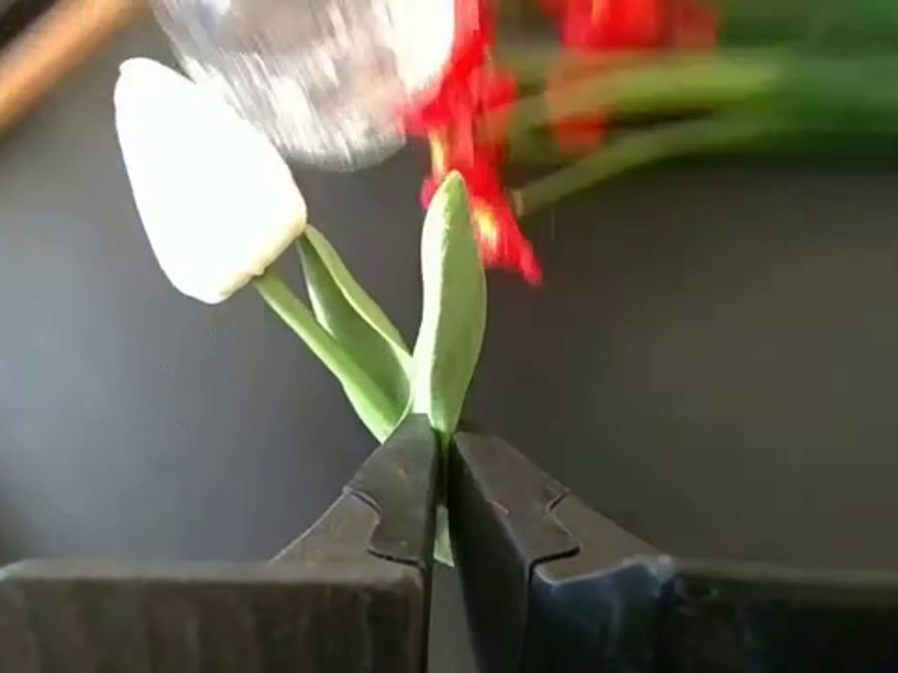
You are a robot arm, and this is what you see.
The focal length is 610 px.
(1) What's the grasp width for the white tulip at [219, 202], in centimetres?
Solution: 2.6 cm
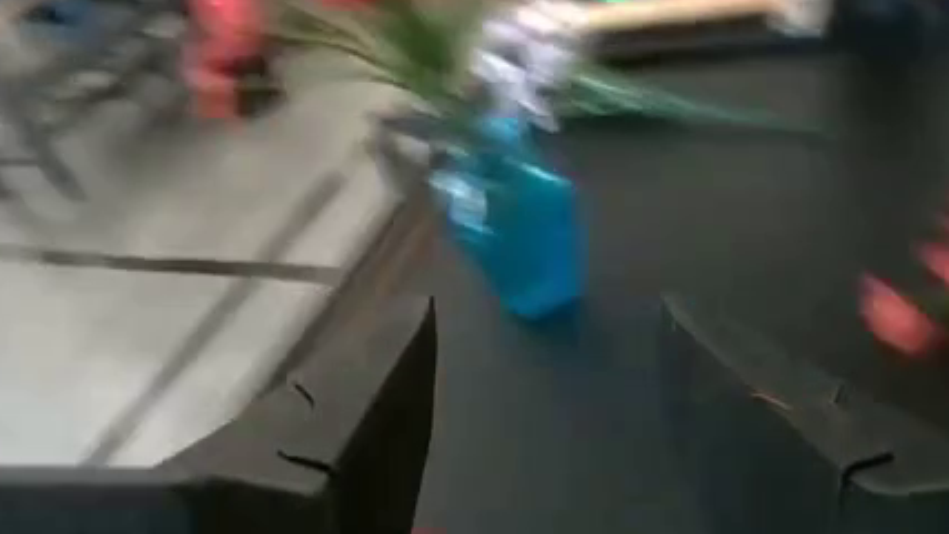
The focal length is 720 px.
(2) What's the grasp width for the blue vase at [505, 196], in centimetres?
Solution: 7.8 cm
